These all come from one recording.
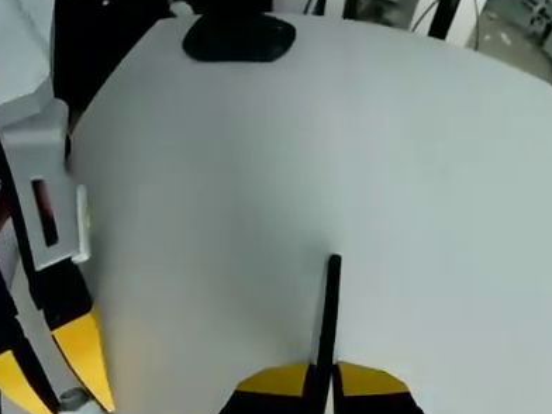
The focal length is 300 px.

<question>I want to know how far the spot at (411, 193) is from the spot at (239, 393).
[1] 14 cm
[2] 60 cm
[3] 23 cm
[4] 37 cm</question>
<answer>[1]</answer>
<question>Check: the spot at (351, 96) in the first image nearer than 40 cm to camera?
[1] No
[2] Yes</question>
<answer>[2]</answer>
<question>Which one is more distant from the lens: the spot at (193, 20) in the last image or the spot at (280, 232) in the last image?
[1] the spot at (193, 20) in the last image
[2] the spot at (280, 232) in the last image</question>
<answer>[1]</answer>
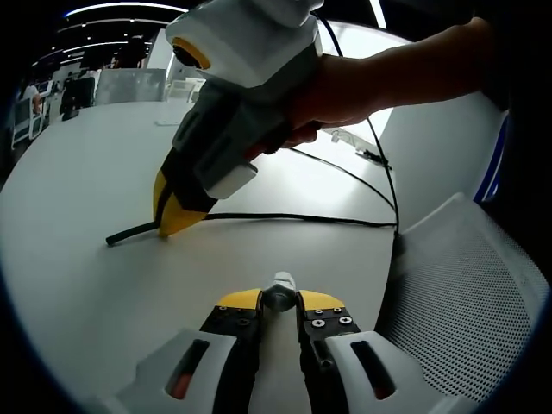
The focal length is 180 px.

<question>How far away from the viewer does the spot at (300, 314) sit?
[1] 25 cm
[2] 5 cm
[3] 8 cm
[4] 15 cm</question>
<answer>[3]</answer>
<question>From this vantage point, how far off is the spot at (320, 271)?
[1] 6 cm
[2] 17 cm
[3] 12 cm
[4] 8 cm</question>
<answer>[2]</answer>
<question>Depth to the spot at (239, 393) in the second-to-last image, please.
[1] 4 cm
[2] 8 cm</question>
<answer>[2]</answer>
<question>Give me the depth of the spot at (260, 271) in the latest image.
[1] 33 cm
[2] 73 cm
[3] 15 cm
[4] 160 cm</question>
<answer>[3]</answer>
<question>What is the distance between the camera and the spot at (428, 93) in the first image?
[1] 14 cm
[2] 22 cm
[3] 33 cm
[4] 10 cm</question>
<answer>[2]</answer>
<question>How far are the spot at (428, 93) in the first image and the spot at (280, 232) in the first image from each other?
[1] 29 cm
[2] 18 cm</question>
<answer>[2]</answer>
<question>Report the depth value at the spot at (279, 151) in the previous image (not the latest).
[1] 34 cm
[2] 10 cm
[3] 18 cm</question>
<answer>[3]</answer>
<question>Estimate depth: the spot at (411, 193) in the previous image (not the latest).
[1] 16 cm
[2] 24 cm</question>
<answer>[1]</answer>
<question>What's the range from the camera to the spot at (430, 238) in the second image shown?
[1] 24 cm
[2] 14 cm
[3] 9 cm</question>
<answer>[1]</answer>
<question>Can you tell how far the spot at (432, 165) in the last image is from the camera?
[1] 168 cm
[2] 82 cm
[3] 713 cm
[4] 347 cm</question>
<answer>[1]</answer>
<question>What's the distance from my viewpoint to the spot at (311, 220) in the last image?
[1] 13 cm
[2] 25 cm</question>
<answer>[2]</answer>
